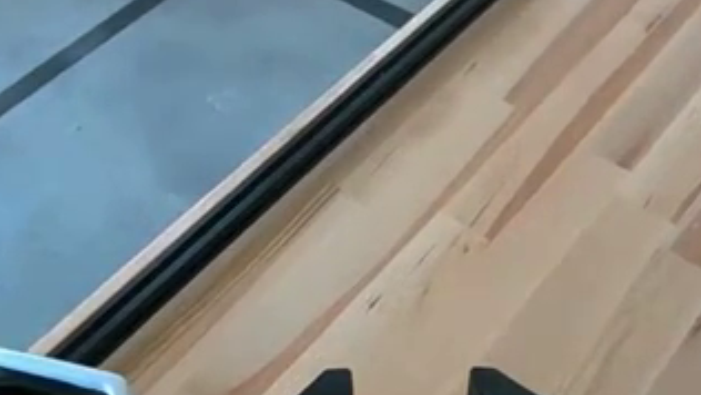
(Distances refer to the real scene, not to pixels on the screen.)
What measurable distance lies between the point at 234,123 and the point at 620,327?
143.5 cm

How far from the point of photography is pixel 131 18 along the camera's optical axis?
206.6 cm

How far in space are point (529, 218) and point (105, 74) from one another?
164.9cm

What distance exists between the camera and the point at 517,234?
0.50 meters

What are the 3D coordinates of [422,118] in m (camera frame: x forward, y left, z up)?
(0.571, -0.056, 0.060)

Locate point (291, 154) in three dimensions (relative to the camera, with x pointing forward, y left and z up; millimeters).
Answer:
(542, 44, 31)

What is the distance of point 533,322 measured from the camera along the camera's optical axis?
454 millimetres

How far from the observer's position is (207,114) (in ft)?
5.93

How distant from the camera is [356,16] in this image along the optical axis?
2.00 metres

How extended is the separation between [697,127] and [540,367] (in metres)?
0.24

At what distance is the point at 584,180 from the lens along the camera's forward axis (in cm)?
52.5

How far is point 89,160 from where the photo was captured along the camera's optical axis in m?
1.74

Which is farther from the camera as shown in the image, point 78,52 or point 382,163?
point 78,52

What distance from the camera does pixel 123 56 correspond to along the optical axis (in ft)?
6.45

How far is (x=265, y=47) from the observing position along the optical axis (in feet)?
6.40

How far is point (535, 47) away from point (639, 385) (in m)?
0.30

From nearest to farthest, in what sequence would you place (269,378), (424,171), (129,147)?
(269,378)
(424,171)
(129,147)

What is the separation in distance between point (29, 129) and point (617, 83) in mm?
1600

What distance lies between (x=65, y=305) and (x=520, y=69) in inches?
47.11

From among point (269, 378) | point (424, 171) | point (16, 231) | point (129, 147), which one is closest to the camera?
point (269, 378)

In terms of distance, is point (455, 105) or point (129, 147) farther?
point (129, 147)

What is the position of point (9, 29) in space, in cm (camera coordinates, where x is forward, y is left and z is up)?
(207.1, 95.5, 46.5)

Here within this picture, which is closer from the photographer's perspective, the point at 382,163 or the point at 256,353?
the point at 256,353
